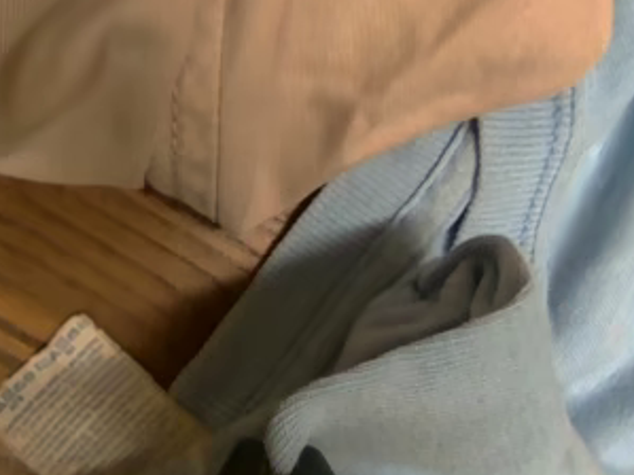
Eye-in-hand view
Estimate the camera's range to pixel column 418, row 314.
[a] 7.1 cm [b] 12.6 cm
[b]
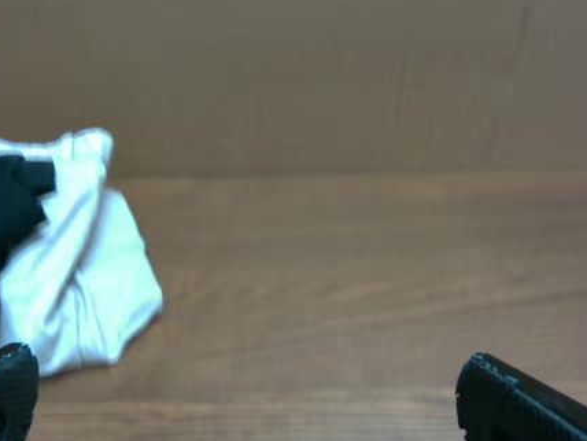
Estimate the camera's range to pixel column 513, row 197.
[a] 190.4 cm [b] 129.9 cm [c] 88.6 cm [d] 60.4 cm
[d]
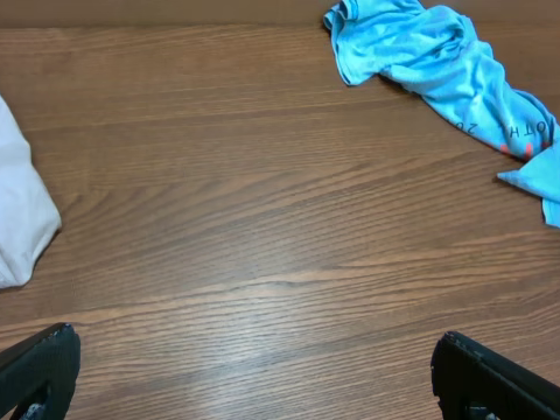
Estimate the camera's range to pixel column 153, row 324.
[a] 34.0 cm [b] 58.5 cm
[a]
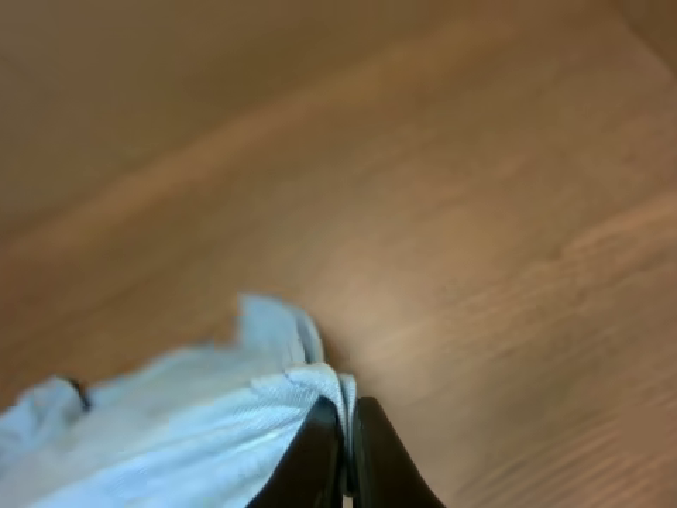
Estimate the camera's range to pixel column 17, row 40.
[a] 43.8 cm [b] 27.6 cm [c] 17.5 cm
[a]
